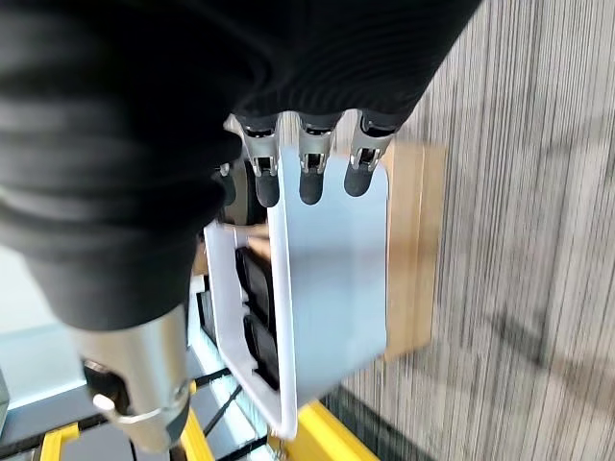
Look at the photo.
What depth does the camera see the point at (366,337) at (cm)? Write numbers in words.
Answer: Sixty-five centimetres.
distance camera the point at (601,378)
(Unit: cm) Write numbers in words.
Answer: Forty-eight centimetres.
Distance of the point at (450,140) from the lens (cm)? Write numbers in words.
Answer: Sixty centimetres.
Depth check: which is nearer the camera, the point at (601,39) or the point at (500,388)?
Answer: The point at (601,39).
